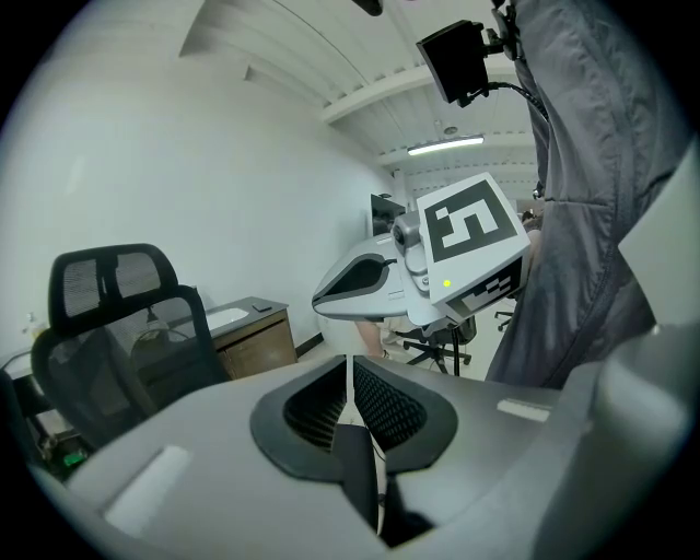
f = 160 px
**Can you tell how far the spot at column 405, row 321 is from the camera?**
117.7 cm

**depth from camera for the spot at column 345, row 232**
224.6 cm

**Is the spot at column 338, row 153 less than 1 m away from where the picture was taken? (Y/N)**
N

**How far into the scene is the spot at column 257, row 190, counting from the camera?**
120.1 cm

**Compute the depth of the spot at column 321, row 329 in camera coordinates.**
178.5 cm

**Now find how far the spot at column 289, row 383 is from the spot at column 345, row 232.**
227.8 cm

